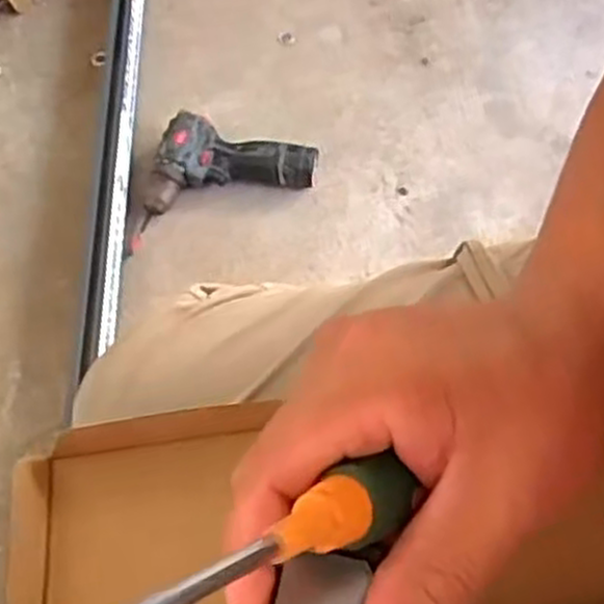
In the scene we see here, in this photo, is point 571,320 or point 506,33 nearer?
point 571,320

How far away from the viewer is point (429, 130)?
1.124 meters

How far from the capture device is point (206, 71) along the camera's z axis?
1.176m

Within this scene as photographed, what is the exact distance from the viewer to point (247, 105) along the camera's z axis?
1147mm

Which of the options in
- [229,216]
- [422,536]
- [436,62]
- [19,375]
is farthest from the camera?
[436,62]

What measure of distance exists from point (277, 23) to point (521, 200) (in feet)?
1.540

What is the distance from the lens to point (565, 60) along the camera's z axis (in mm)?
1176

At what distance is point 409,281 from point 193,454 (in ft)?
0.534

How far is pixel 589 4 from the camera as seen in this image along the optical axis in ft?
4.060

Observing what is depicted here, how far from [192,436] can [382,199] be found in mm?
729

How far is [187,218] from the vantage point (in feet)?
3.476

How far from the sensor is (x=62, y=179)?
114.0 cm

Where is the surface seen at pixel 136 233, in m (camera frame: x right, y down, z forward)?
(-0.206, -0.087, 1.038)

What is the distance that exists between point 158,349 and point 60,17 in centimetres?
99.3

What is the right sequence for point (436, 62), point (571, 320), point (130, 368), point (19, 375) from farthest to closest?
point (436, 62)
point (19, 375)
point (130, 368)
point (571, 320)

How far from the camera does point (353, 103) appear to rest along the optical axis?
1144 millimetres

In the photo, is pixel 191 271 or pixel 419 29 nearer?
pixel 191 271

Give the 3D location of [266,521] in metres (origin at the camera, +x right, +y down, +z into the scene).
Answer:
(-0.010, 0.063, 0.246)

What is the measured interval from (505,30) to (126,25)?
567 millimetres

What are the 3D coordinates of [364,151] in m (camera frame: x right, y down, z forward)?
(0.085, -0.205, 1.104)

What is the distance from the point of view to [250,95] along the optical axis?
45.53 inches

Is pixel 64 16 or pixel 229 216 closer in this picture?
pixel 229 216

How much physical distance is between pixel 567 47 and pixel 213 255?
0.615 meters
